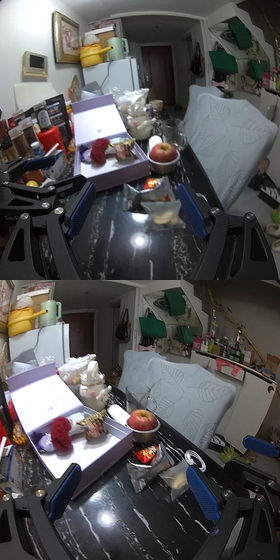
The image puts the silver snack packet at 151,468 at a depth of 0.266 meters.
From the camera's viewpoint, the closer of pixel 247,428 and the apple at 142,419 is the apple at 142,419.
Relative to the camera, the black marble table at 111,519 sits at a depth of 0.202 meters.
